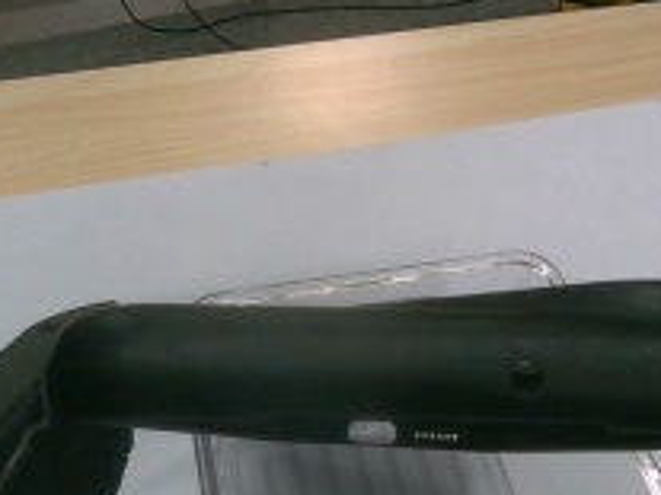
Prompt: What's the 3D distance the spot at (218, 218) to the spot at (103, 257)? (in metres)
Response: It's about 0.047 metres.

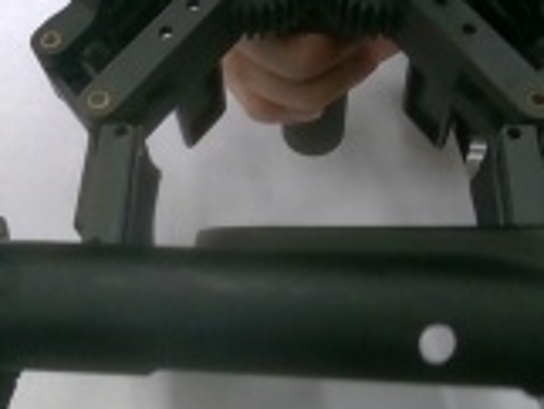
Prompt: What's the 3D distance the spot at (119, 32) to the spot at (451, 35)? (in metres)
Response: It's about 0.079 metres.

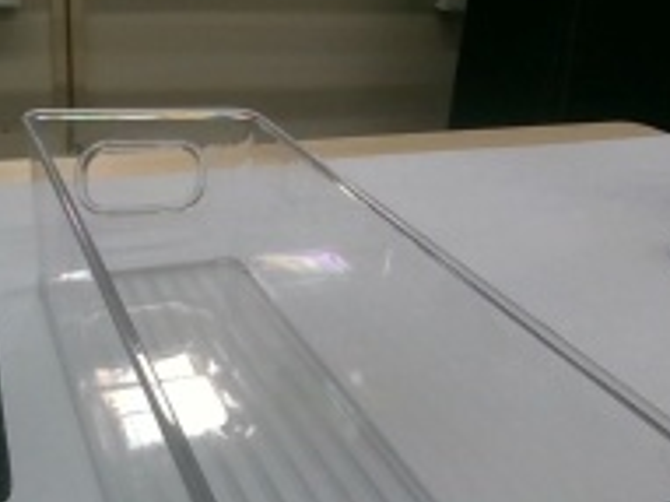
Prompt: What's the 3D distance the spot at (580, 243) to the spot at (320, 412)? (in metres)
Response: It's about 0.238 metres.

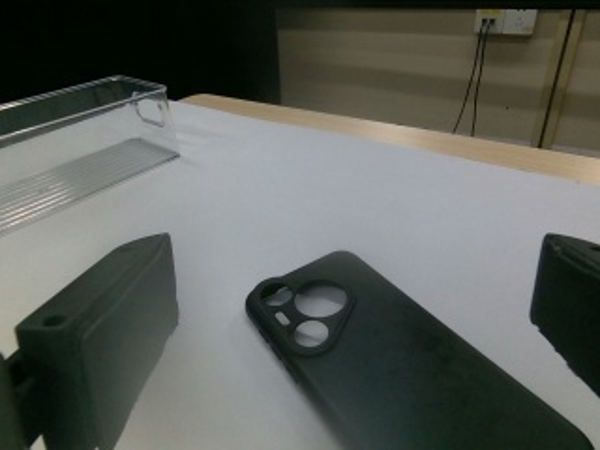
Prompt: What's the 3D distance the spot at (59, 411) to the spot at (192, 124)? (in metres)
Response: It's about 0.496 metres.

